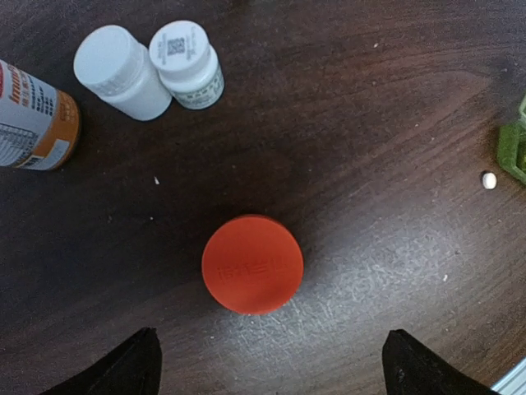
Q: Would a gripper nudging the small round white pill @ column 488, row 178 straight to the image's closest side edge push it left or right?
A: right
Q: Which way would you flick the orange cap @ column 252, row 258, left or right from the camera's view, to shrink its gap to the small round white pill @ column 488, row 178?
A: right
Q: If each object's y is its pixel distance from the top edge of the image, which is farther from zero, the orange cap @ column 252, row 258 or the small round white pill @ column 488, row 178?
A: the orange cap
